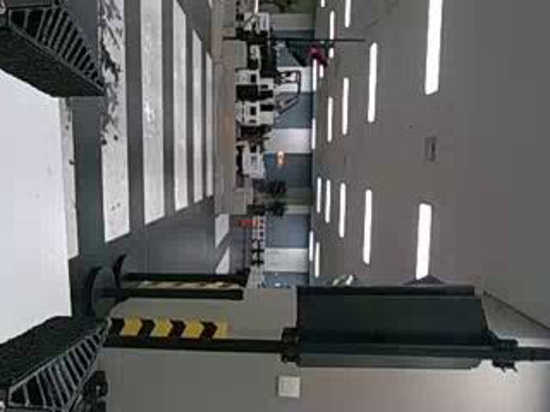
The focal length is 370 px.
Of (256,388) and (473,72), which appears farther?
(473,72)

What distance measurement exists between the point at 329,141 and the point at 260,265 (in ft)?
15.258

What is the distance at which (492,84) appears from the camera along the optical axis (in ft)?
9.574

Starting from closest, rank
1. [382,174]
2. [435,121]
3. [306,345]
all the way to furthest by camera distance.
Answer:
[306,345]
[435,121]
[382,174]

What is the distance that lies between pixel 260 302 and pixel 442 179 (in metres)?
2.240

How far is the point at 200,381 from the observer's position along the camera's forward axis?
2.217 meters

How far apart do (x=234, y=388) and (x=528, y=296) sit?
1948 millimetres

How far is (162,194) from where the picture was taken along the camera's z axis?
3.481m

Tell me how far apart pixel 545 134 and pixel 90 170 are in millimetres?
2723

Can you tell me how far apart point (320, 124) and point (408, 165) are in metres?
6.868

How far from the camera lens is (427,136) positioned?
4102mm

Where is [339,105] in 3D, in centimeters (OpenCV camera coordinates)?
(154.0, -244.1, 918.3)

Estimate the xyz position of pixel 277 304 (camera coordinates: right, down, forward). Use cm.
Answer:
(1.2, 69.2, 262.1)

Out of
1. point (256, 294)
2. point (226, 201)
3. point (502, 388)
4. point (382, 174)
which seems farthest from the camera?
point (226, 201)

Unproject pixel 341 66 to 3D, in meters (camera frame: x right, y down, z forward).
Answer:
(1.581, -3.395, 9.150)

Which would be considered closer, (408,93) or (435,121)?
(435,121)

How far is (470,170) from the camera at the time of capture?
10.563 ft

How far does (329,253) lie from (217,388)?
8.377m

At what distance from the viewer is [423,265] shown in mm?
4123

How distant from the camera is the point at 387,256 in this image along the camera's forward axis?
5.411m

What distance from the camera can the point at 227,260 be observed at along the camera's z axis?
331.36 inches

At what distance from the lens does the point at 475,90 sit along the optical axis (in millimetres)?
3153

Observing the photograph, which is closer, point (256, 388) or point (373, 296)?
point (373, 296)
